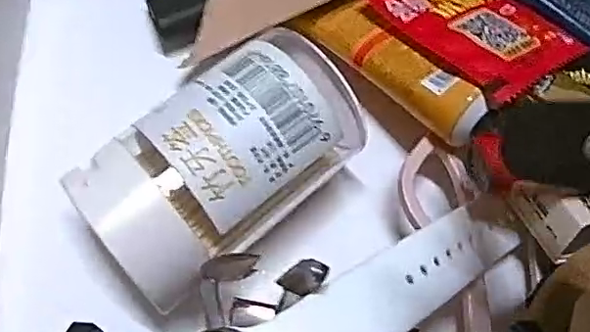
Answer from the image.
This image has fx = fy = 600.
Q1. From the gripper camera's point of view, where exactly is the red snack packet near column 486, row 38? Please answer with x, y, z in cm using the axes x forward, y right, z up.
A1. (19.1, 6.3, 4.5)

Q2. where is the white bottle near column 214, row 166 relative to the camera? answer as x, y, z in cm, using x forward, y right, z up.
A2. (15.2, -2.1, 0.1)

